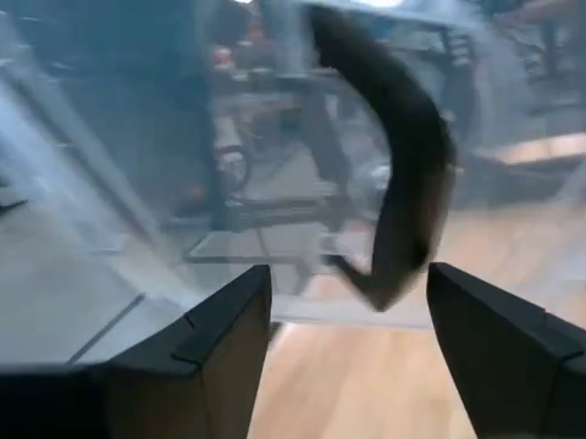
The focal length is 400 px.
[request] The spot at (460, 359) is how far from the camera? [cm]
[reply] Somewhere near 8.6 cm.
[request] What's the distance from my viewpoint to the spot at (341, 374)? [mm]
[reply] About 344 mm.
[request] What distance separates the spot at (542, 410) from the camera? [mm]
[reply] It's 61 mm away.
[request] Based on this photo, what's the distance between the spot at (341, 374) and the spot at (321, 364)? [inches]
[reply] I get 1.0 in.
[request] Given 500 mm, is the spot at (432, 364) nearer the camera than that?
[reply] Yes
